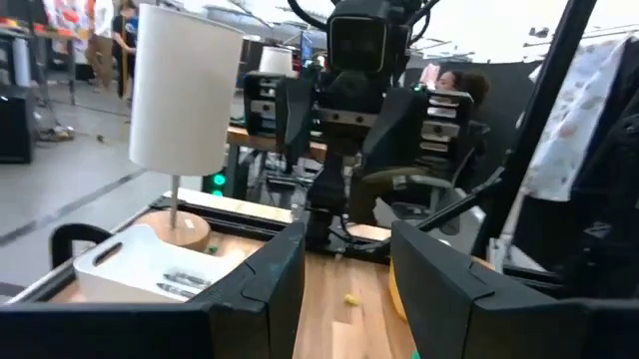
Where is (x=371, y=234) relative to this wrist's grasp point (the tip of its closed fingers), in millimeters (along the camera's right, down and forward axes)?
(116, 113, 701)

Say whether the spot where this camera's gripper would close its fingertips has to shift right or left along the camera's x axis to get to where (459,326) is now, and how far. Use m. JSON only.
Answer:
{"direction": "right", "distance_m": 0.017}

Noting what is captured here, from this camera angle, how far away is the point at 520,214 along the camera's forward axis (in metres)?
2.554

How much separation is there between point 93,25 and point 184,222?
5.713 metres

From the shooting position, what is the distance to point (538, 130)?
0.604m

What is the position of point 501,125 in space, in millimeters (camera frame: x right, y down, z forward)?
(1823, -577, 3251)

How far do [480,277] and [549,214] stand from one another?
2.727 metres

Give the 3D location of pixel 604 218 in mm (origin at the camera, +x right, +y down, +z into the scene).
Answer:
(584, 76, 660)

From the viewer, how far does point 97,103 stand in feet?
16.938

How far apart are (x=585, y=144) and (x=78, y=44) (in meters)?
6.414

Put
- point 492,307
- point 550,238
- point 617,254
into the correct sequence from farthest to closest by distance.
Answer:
point 550,238 → point 617,254 → point 492,307

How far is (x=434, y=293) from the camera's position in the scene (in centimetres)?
7.4

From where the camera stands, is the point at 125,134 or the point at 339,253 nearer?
the point at 339,253

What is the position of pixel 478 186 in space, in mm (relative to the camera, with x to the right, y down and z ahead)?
(325, 10, 666)

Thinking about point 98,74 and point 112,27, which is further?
point 98,74

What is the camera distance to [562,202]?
2.175 metres

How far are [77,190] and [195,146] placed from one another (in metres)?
2.713

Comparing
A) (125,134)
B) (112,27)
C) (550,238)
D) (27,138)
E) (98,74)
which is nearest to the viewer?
(550,238)

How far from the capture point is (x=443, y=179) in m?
2.017

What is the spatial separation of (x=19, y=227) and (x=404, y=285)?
8.911 feet

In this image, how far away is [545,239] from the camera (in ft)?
7.555

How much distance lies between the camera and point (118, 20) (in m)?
4.755

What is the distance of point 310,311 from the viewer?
1.763 feet

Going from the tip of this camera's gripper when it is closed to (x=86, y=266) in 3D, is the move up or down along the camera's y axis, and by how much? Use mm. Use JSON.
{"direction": "down", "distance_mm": 93}

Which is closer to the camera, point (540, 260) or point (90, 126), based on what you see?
point (540, 260)

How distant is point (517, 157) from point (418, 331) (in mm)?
653

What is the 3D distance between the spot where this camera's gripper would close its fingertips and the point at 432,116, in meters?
0.176
